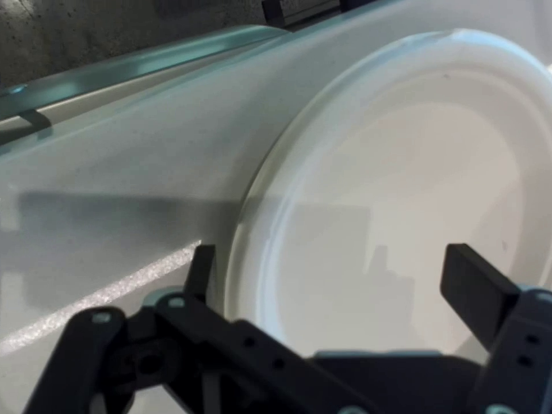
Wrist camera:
1. How much distance separates the camera from the point at (257,186)? Answer in centimetres.
18.6 centimetres.
2. How much further from the lens than the point at (46,374) is the point at (449,235)? Answer in centimetres.
16.0 centimetres.
3. Please verify whether the lens is less than 10 centimetres from the point at (538,96). Yes or no?
No.
4. How far off is the point at (466,85) from whoever took this picture? Answer in centimetres.
21.3 centimetres.
5. From the point at (46,374), how far is the point at (466,85)? Answer in centimetres.
21.2 centimetres.
